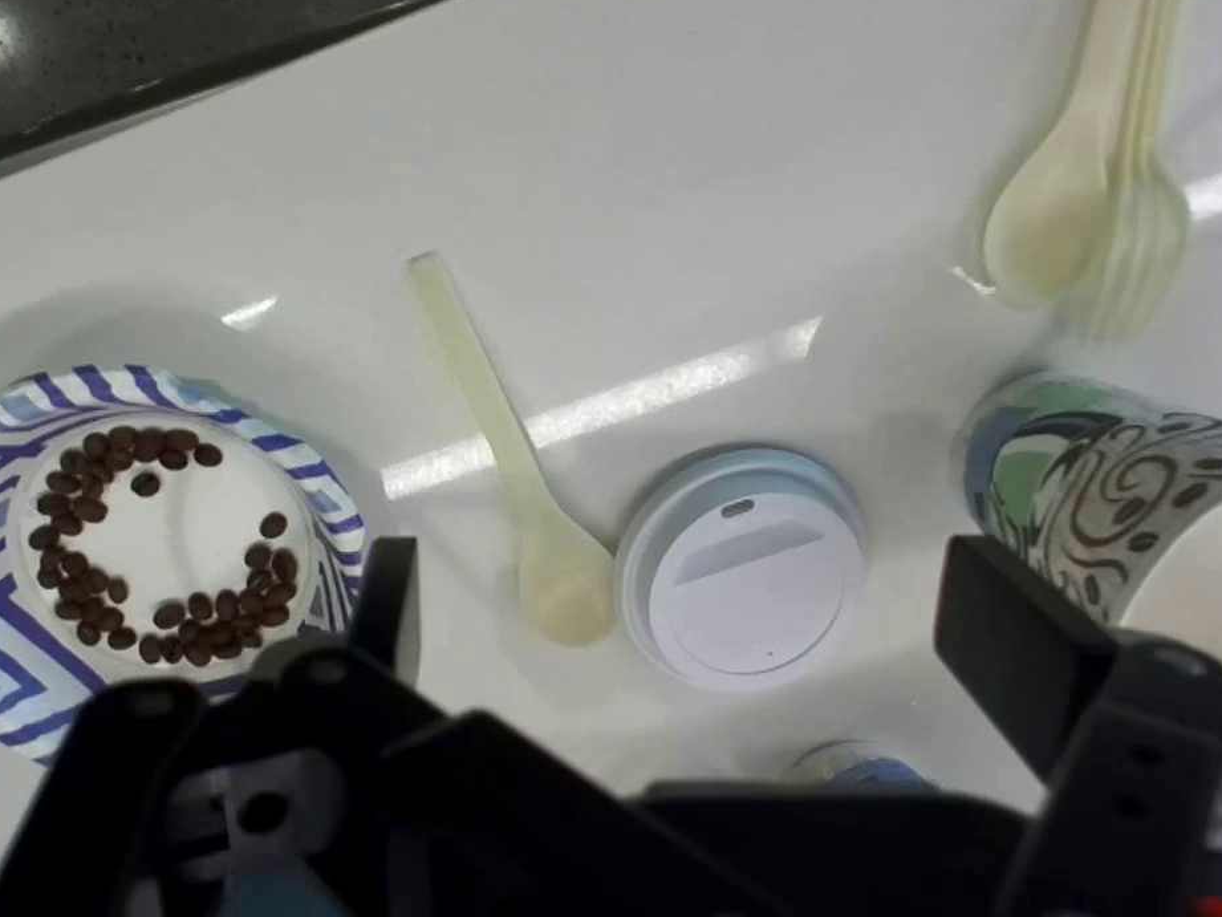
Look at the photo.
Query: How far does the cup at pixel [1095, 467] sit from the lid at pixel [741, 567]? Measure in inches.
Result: 4.3 inches.
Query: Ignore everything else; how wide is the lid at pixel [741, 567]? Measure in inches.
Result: 3.3 inches.
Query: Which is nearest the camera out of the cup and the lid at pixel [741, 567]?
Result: The cup.
